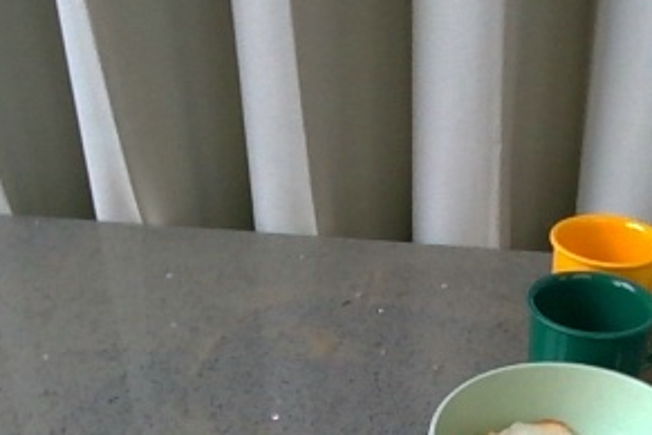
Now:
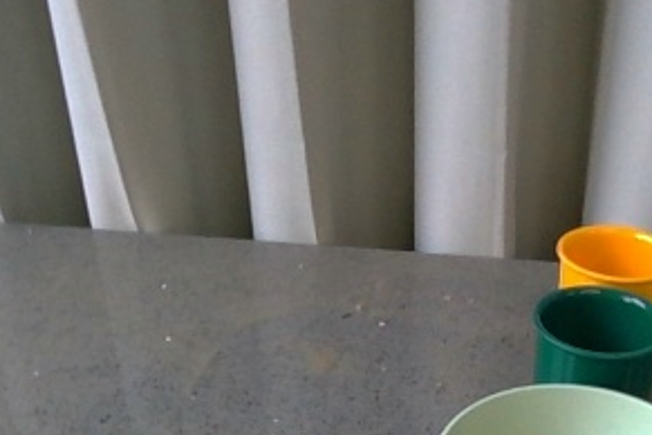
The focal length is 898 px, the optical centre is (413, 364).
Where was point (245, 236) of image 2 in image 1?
[247, 228]
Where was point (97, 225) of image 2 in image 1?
[103, 217]
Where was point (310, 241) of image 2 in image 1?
[310, 232]
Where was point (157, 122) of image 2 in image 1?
[162, 116]
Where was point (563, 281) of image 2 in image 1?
[556, 267]
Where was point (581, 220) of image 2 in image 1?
[574, 210]
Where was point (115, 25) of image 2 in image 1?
[122, 22]
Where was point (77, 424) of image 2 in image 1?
[86, 405]
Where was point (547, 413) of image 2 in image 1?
[540, 390]
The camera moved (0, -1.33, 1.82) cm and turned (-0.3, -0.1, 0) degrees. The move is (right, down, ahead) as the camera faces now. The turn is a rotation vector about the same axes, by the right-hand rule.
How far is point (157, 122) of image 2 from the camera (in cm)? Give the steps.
In image 1: (162, 116)
Lens distortion: small
Without the rotation = (162, 116) rotated by (0.3, 0.1, 0) degrees = (163, 111)
Parallax in y = 111 - 122 = -11 px
Pixels from centre = 111 - 364 = -253 px
Depth = (focal length * move down - pixels from centre * move ahead) / parallax = (898 * (-1.33) - (-253) * 1.82) / (-11) = (-1194.34 - (-460.46)) / (-11) = -733.88 / (-11) = 66.7 cm
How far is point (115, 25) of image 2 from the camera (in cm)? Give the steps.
In image 1: (122, 22)
Lens distortion: small
Without the rotation = (122, 22) rotated by (0.3, 0.1, 0) degrees = (123, 17)
Parallax in x = 123 - 115 = 8 px, too small to triangulate
Estimated depth: about 61.6 cm
